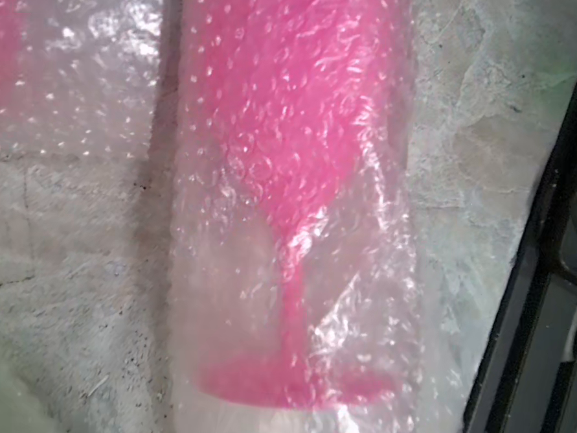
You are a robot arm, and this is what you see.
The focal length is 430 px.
Point [540, 213] is how far from the camera? Measure in metres. Just the number.
=> 0.273
What's the camera depth reading for point [63, 424]? Measure in metres. Just the number.
=> 0.184
which one is more distant point [512, 131] or point [95, 320]
=> point [512, 131]
Judging from the image, how far is point [480, 227] from point [198, 32]? Measure in metres. Just the number.
=> 0.185
Which one's further back, point [350, 218] or point [480, 227]?
=> point [480, 227]
How far does the camera sit from point [198, 32]? Measure in metres. Just the number.
=> 0.162
